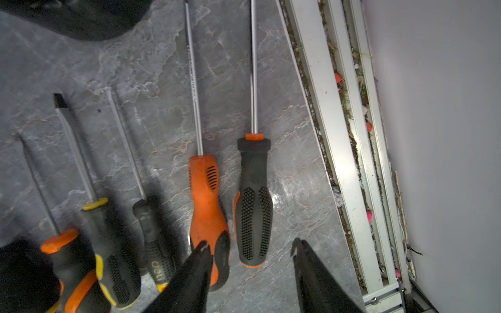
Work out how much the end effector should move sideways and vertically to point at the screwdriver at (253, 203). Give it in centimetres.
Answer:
right by 0.1 cm, then up by 0.4 cm
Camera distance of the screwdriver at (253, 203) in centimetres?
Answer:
12.3 cm
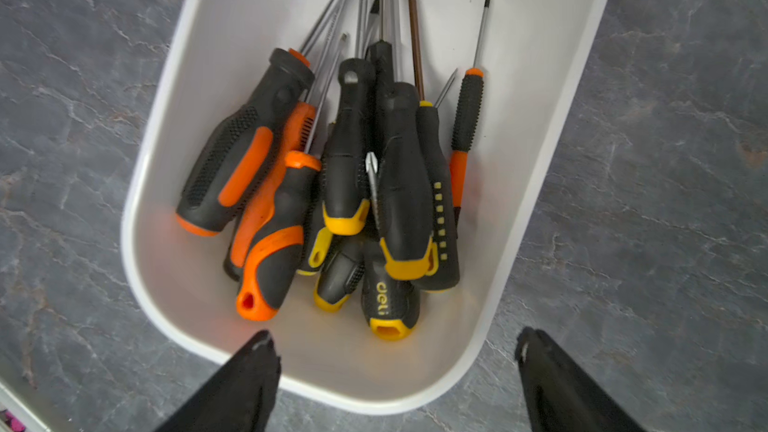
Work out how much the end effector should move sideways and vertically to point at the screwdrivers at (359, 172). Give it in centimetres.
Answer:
left by 1.9 cm, then up by 1.8 cm
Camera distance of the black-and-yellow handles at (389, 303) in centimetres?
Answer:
16.3 cm
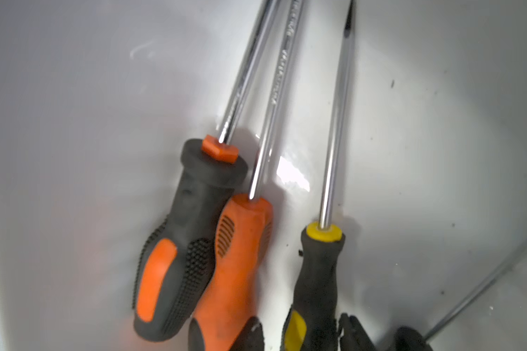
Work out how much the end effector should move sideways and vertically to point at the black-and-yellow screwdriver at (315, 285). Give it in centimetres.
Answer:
right by 0.7 cm, then up by 1.1 cm
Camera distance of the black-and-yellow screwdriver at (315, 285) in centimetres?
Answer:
10.2 cm
